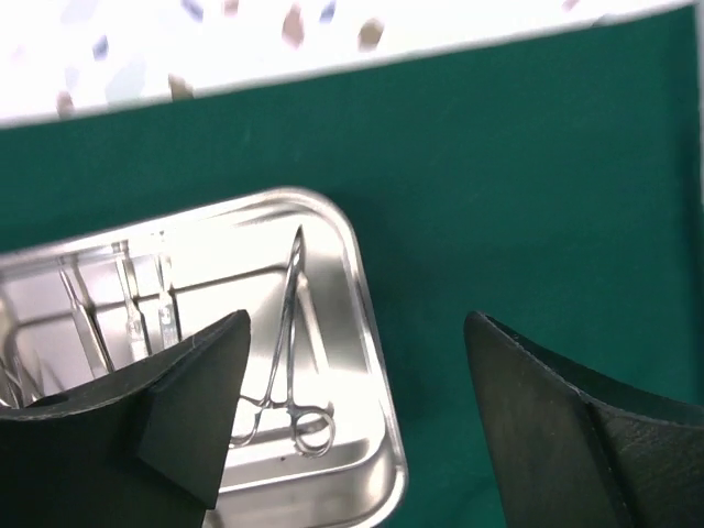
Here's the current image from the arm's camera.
Query: Could you work out the distance between point (228, 63) and point (265, 506) in m? A rough figure will do. Reply in plain English.
Result: 0.24 m
Query: Could you work out the distance between point (105, 442) and point (260, 95) in m? A rough figure will do. Reply in plain English.
Result: 0.20 m
Query: Could you work out the distance between point (688, 259) and point (617, 298) in m? A rough figure will do. Reply in plain English.
Result: 0.04 m
Query: Give the depth of point (78, 363) relative to the camera. (Unit: m) A rough figure will do. Reply in plain English.
Result: Estimated at 0.24 m.
